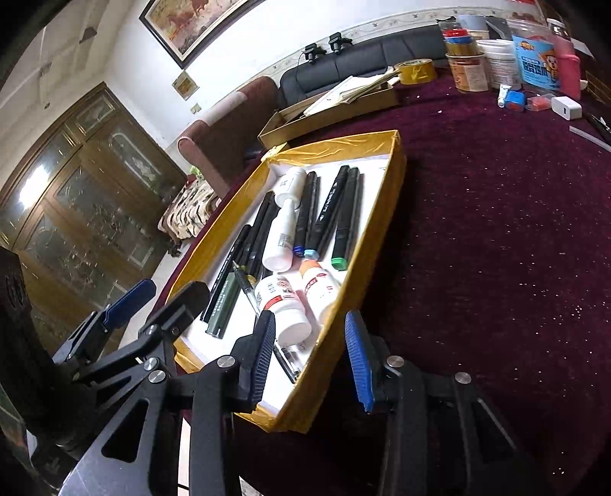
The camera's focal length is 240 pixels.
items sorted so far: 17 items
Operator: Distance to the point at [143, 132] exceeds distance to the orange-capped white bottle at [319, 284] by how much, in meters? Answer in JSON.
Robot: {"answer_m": 2.017}
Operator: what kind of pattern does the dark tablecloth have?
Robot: small light specks scattered all over
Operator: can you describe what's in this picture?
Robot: black gripper jaws with blue tips reach toward a yellow-edged tray of markers and white bottles on a dark maroon cloth, with a sofa and a wooden door in the background.
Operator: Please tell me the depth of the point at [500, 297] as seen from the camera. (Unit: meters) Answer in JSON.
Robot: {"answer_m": 0.121}
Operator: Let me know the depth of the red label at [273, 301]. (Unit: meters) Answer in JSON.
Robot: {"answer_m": 0.174}
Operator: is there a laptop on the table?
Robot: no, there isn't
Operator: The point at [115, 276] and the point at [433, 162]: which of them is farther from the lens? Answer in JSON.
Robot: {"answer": "point at [115, 276]"}
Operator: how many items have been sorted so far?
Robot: 17 items
